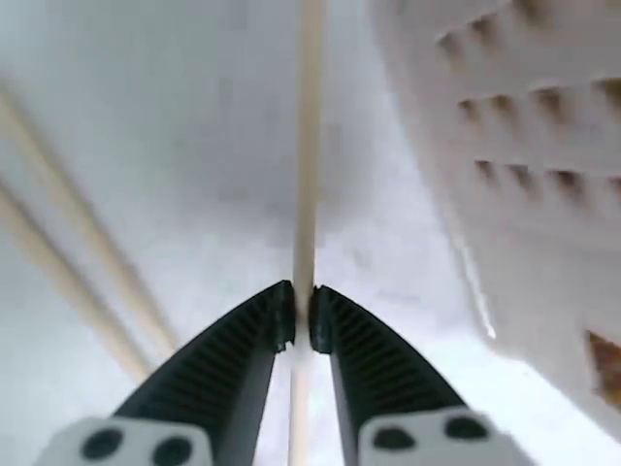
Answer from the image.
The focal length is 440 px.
- distance from camera to the table near (195, 116)? Measure in cm.
- 13.6 cm
- How far apart are the spot at (475, 358) and the table near (195, 116) in real space, point to point? Measure in cm.
- 13.3 cm
- Quick check: how far is the spot at (367, 147) from the spot at (182, 155)? Measure in cm.
- 5.9 cm
